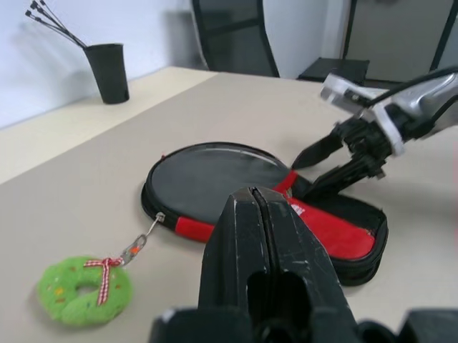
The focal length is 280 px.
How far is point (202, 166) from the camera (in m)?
0.374
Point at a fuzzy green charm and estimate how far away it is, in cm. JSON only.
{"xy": [74, 309], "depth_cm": 21.9}
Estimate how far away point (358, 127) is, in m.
0.299
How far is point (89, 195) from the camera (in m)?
0.348
